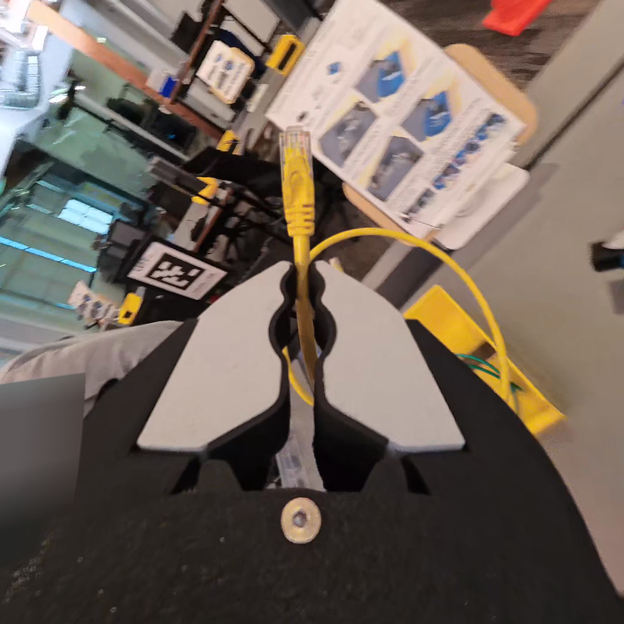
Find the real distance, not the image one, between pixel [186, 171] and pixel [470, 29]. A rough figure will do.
About 6 feet.
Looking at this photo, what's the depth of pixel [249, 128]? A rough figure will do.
Its depth is about 8 feet.
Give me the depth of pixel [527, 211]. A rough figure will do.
About 2 feet.
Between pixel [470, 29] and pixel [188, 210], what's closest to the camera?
Looks like pixel [470, 29].
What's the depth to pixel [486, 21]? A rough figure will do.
Its depth is about 6 feet.
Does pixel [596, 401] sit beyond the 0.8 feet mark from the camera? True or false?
true
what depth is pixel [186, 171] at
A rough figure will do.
The depth is 6 feet.
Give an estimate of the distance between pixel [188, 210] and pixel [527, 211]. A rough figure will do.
Close to 10 feet.
